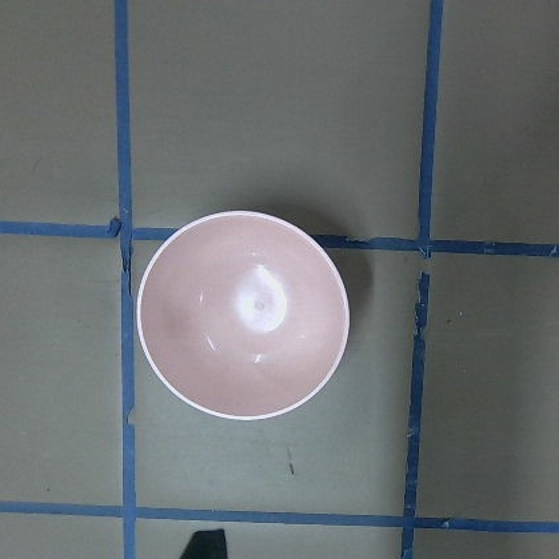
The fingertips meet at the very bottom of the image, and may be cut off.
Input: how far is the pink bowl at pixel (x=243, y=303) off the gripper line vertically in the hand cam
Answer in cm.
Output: Up by 3.7 centimetres.
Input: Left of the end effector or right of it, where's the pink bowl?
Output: Left.
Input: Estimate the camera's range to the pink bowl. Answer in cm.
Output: 49.6 centimetres.
